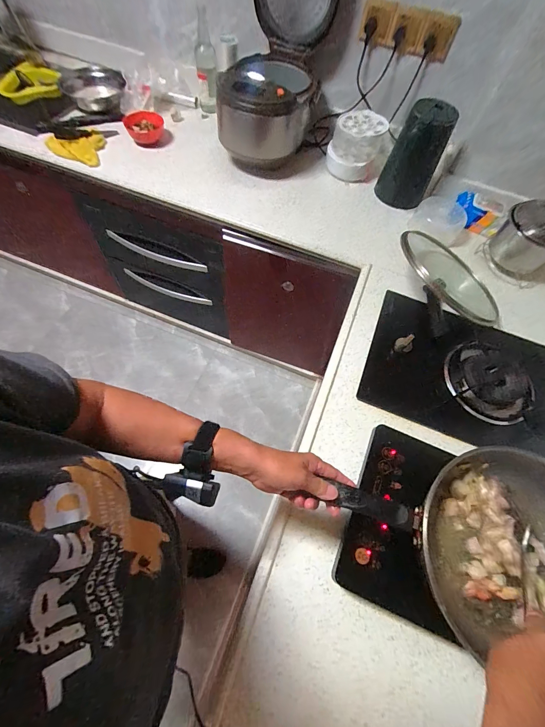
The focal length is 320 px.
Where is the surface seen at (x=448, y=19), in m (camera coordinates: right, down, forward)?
(0.442, -0.866, 0.794)

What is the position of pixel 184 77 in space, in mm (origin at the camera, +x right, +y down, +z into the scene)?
(-293, -951, 1047)

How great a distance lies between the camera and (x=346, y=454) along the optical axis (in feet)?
2.08

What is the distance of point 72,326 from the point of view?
5.380 feet

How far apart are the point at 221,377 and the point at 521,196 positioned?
1.24 meters

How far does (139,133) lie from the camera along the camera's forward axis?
96.9 centimetres

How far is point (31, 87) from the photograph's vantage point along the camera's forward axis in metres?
1.13

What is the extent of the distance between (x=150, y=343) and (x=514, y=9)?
1651mm

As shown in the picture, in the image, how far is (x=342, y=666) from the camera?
48.7cm

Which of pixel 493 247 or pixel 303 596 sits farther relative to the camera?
pixel 493 247

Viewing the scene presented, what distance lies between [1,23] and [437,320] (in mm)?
1709

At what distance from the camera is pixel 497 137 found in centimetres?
83.7

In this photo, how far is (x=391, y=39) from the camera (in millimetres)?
851

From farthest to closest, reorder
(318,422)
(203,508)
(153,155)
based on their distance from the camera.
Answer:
(203,508) → (153,155) → (318,422)

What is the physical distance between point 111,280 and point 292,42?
44.66 inches

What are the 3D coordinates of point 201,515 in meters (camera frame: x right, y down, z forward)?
(-0.288, 0.622, 1.286)

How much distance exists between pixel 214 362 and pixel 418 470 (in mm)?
1115

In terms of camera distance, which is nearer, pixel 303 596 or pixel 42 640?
pixel 42 640

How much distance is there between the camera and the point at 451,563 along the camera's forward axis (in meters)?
0.50

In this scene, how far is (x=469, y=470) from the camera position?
53.9 centimetres

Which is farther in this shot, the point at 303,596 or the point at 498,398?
the point at 498,398

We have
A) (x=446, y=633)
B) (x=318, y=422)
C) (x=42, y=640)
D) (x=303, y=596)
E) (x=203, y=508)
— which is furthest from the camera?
(x=203, y=508)

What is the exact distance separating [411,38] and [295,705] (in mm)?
1437
